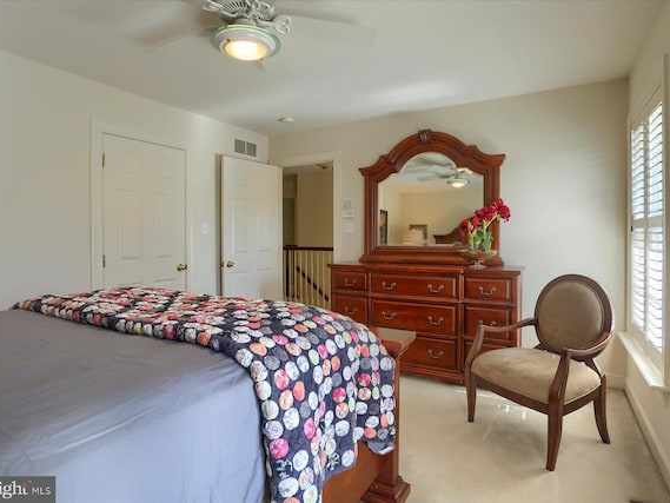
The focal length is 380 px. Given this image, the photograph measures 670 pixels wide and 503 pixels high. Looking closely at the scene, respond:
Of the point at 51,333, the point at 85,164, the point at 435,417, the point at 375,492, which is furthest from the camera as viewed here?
the point at 85,164

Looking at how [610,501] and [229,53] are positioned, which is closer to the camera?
[610,501]

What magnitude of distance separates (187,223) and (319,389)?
10.1 feet

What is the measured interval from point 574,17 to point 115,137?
11.1ft

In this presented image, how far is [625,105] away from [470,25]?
1.61m

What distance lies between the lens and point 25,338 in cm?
132

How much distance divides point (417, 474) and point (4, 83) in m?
3.55

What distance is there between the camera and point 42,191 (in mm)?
2825

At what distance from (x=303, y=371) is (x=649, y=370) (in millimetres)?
2167

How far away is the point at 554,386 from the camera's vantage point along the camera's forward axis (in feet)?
6.27

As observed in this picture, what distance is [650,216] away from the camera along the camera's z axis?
7.33 ft

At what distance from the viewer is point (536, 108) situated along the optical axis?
315 cm

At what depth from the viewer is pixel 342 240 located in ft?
13.5

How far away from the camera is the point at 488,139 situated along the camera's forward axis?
3.34 metres

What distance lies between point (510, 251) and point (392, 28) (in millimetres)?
2062

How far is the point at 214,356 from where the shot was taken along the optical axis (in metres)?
1.06

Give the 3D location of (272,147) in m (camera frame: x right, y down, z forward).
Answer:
(-0.75, -1.26, 4.63)

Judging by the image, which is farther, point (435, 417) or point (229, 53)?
point (435, 417)

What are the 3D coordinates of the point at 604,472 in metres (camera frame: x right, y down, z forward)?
(1.37, 1.12, 1.86)

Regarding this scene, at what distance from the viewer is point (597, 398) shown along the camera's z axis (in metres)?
2.10

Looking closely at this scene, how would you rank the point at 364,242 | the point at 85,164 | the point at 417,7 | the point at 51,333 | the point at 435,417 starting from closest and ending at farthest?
the point at 51,333
the point at 417,7
the point at 435,417
the point at 85,164
the point at 364,242

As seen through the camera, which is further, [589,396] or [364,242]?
[364,242]

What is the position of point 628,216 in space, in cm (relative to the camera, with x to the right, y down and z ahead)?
(224, -27, 280)
